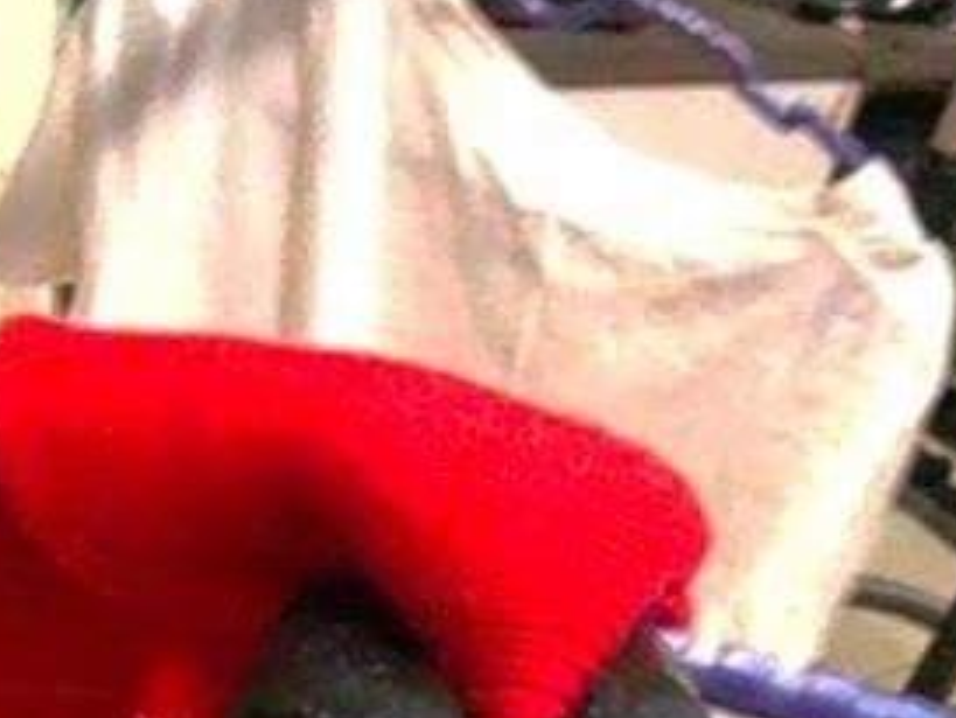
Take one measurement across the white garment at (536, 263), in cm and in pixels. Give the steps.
Actual span ≈ 38.8 cm
Opposite edges: (67, 34), (907, 444)
Apparent span = √((907 - 67)² + (444 - 34)²) = 935 px
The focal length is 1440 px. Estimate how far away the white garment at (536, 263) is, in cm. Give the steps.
Distance from the camera = focal length × actual span / apparent span = 1440 × 38.8 / 935 = 59.8 cm
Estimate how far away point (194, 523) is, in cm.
9.6
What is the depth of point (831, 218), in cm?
53.5
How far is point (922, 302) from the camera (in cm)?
54.2
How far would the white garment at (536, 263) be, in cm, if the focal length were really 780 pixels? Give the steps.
Distance from the camera = focal length × actual span / apparent span = 780 × 38.8 / 935 = 32.4 cm
